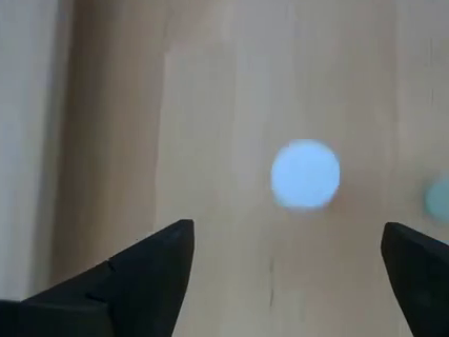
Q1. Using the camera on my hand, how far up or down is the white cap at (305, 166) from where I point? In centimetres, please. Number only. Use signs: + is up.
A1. 1.6

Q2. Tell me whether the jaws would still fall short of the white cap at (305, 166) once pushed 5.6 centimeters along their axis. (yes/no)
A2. no

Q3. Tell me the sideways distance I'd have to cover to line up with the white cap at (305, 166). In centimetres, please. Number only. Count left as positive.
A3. -0.8

